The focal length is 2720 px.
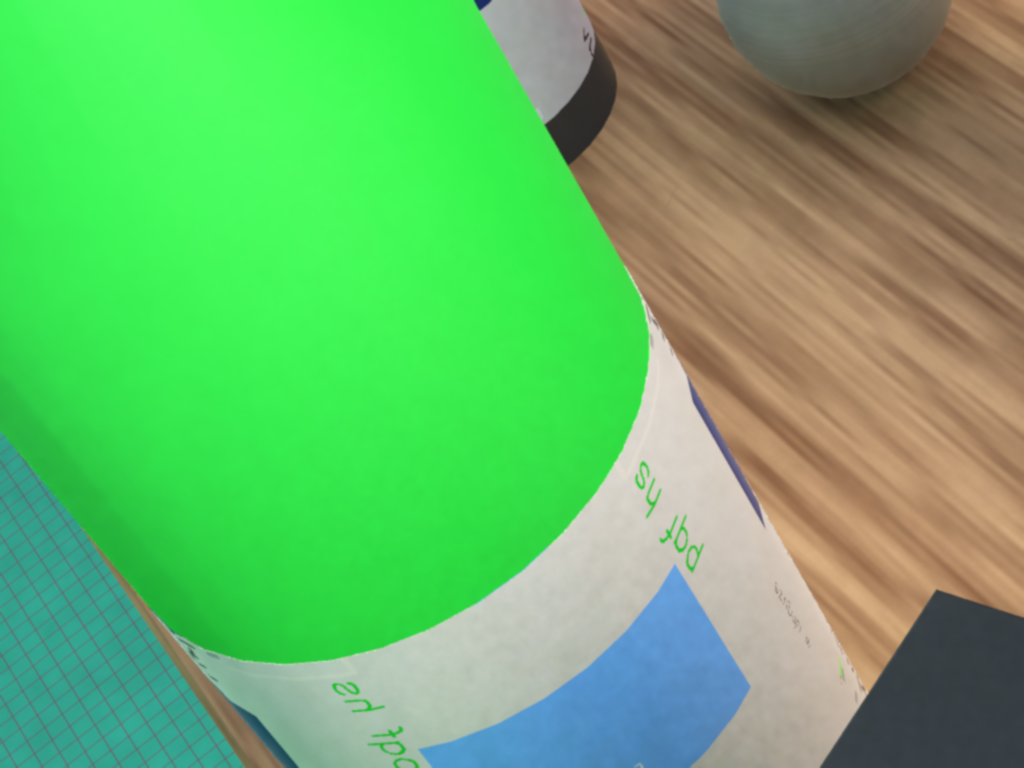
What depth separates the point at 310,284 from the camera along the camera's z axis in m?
0.34

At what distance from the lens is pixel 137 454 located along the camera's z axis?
35.4 cm

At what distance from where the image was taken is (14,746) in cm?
183.2

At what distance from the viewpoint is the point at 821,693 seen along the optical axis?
17.43 inches

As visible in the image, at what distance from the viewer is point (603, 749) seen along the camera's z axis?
0.41 metres

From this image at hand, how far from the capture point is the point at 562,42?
672 mm

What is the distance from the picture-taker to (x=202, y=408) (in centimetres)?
34.6

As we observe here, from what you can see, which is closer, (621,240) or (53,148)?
(53,148)

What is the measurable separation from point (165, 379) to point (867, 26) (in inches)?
12.43

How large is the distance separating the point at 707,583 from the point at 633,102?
30.1 cm

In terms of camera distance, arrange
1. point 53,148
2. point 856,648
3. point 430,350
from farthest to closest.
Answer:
1. point 856,648
2. point 430,350
3. point 53,148

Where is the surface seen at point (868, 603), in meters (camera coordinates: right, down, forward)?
(0.072, 0.045, 0.553)

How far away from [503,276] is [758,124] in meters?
0.32

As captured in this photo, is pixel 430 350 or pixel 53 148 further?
pixel 430 350

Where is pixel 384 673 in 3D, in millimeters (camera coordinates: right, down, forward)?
(-18, 41, 384)

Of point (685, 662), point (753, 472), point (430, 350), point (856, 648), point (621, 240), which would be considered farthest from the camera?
point (621, 240)

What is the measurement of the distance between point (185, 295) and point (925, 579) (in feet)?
0.84

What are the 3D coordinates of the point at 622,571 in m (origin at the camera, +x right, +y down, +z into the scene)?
(0.016, 0.027, 0.391)

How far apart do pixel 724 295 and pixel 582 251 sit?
255 mm

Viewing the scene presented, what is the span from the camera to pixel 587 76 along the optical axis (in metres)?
0.68

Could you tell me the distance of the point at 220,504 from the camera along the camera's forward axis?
1.178 feet

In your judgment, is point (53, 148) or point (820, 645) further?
point (820, 645)

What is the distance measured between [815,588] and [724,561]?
0.15 metres
